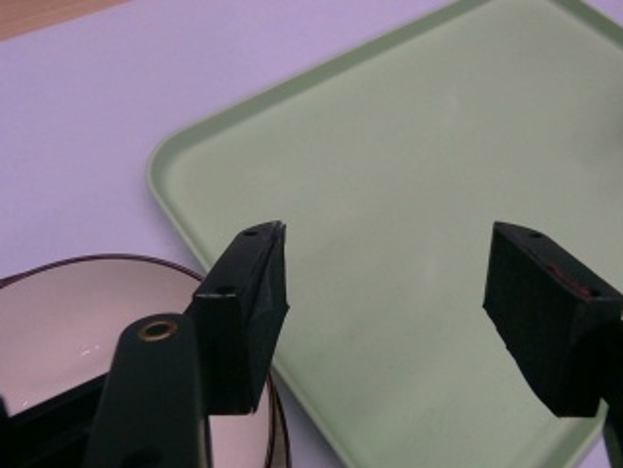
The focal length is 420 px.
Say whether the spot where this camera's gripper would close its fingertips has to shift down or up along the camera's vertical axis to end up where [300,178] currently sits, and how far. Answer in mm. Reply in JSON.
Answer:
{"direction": "up", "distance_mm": 41}

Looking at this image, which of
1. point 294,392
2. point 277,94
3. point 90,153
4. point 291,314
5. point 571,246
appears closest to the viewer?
point 294,392

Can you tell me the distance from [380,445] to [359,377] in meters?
0.03

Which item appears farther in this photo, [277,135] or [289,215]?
[277,135]

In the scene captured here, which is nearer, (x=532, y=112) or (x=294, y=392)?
(x=294, y=392)

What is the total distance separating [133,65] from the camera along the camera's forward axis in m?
0.30

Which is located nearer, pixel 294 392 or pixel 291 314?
pixel 294 392

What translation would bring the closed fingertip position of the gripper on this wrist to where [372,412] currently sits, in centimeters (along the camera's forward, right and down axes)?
(8.5, 1.0, 7.6)

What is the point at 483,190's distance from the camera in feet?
0.85

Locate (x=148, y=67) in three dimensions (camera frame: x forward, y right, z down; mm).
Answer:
(302, -112, -115)

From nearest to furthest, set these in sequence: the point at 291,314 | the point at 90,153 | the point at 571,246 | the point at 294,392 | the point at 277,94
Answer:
the point at 294,392 → the point at 291,314 → the point at 571,246 → the point at 90,153 → the point at 277,94

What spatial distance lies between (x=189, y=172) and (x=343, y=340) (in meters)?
0.14

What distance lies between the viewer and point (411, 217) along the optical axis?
0.815 feet

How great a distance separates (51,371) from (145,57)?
21.6cm

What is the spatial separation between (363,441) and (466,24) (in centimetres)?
32.3

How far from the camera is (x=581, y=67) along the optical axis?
31.9 centimetres

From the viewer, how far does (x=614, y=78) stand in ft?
1.03

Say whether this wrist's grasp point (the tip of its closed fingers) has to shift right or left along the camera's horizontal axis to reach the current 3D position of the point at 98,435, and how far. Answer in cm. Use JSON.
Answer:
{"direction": "left", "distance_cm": 4.5}

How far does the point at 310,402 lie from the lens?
0.652ft

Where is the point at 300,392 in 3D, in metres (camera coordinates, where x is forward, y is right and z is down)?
(0.195, -0.005, 0.073)

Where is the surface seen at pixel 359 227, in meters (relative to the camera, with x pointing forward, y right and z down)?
(0.244, 0.028, -0.004)

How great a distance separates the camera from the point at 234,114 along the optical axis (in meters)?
0.28

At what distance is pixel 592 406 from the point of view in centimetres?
7.2

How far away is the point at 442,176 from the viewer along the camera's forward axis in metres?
0.26

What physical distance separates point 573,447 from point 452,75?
25.1cm

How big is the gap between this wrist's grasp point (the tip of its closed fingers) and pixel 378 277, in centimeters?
12.0

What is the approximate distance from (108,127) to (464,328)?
245 millimetres
